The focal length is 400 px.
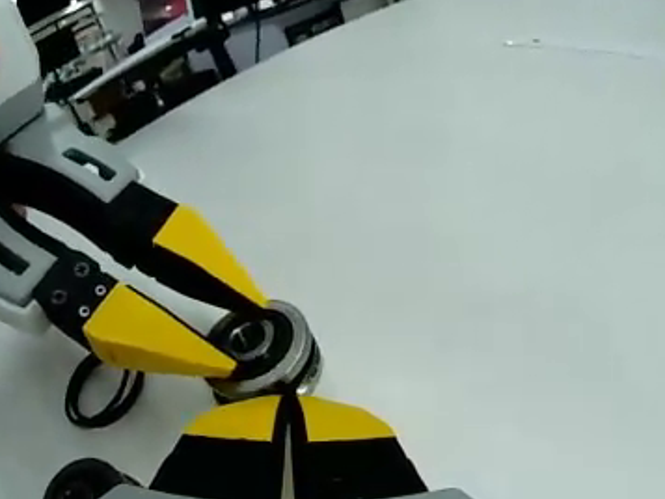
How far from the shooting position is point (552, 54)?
0.317 m

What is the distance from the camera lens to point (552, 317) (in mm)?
126

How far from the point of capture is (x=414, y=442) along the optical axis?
11.0 cm

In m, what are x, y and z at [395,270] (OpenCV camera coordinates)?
(0.027, 0.010, 0.169)

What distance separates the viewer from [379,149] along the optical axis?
25.8 cm

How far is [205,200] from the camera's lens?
275mm

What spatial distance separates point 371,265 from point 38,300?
0.134m

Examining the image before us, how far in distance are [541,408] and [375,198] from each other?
0.470 ft

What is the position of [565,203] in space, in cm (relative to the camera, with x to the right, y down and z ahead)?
(11.3, -1.8, 16.6)

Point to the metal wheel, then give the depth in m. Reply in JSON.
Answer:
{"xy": [263, 350], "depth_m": 0.128}

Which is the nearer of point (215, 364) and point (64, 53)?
point (215, 364)

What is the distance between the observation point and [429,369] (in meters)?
0.128

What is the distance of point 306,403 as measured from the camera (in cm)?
10.1

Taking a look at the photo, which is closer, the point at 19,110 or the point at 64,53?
the point at 19,110

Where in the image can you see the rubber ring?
(105, 393)

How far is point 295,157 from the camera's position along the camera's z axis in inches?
11.25

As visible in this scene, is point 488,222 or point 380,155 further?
point 380,155

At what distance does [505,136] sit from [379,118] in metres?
0.109
